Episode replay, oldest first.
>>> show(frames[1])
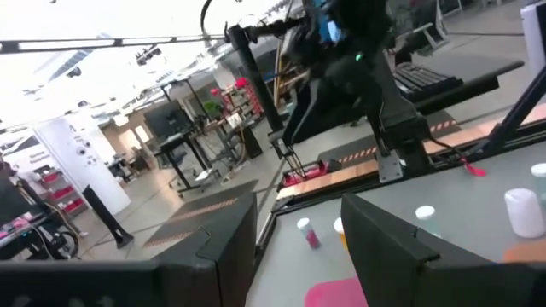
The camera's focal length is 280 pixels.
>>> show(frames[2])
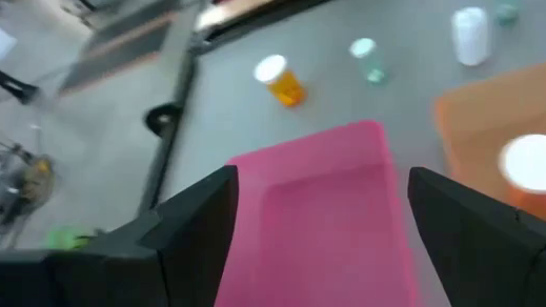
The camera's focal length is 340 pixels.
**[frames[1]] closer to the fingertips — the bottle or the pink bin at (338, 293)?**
The pink bin

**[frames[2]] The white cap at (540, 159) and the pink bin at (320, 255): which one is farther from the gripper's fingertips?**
The pink bin

